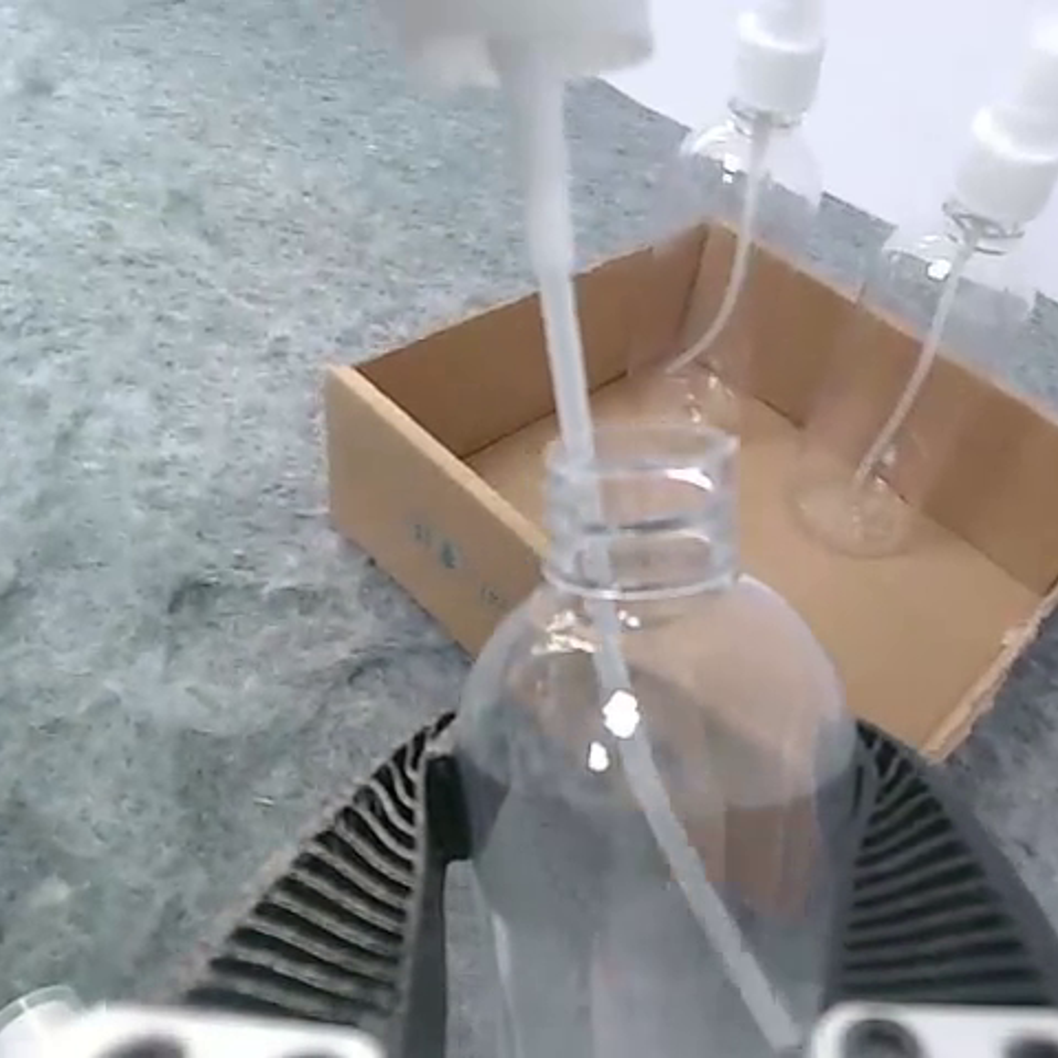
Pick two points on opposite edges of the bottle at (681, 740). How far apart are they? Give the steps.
Actual span ~ 4.4 cm
Endpoints: (457, 740), (854, 740)
Apparent span = 854 - 457 = 397 px
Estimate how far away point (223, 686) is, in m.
0.23
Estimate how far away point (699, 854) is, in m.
0.10
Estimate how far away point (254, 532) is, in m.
0.26
